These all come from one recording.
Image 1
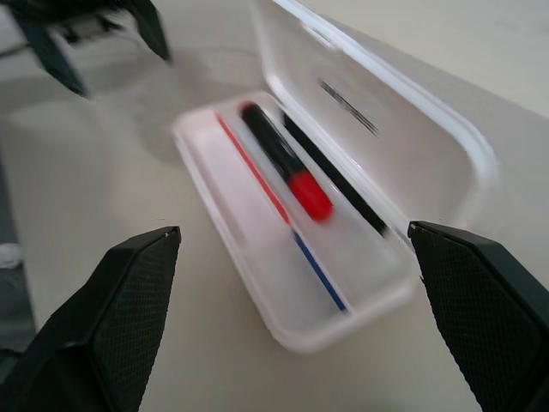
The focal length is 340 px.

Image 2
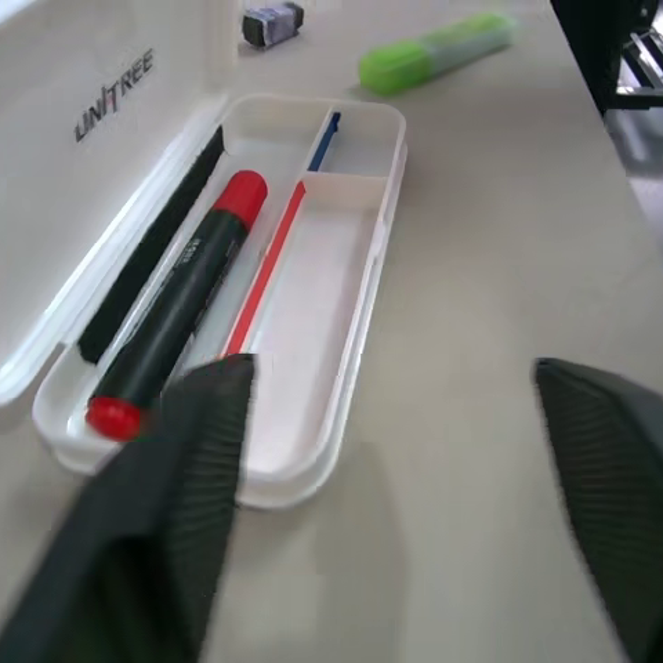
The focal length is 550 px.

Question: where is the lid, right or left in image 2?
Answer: left

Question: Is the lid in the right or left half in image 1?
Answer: right

